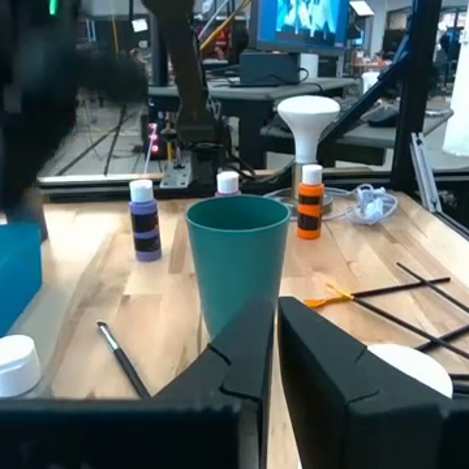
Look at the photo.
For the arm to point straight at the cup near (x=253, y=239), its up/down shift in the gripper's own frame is 2in down.
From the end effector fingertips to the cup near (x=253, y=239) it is 8in.
